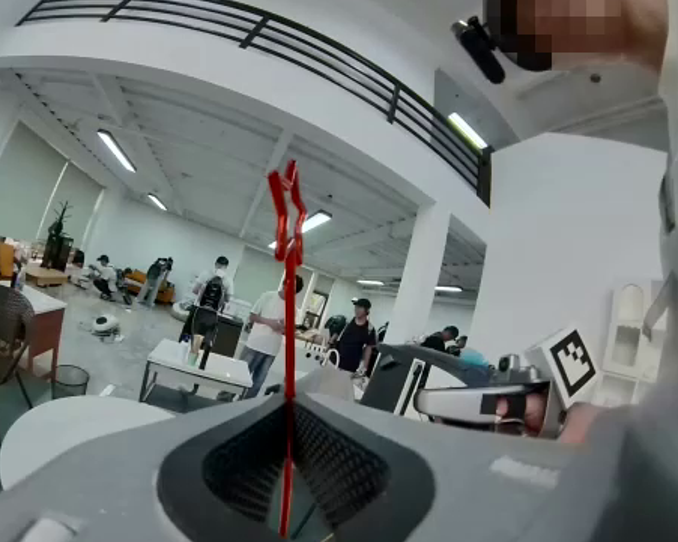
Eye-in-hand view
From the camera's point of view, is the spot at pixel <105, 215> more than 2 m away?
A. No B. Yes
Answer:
B
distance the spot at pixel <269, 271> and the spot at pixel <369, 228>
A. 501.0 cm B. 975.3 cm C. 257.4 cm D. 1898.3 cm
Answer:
C
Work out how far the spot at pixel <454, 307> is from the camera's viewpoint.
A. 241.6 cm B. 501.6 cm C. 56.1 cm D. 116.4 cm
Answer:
B
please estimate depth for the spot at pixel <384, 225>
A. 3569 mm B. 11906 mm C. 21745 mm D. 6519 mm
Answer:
A
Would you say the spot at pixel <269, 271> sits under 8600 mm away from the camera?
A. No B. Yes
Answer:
B
